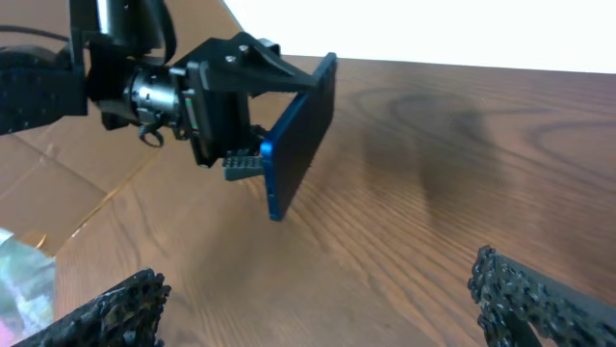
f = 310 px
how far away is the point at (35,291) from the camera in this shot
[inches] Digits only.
32.6

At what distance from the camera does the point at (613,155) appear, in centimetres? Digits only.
29.1

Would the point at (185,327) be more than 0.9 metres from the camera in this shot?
no

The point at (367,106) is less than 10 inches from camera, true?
no

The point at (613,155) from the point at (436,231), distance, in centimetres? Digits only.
17.4

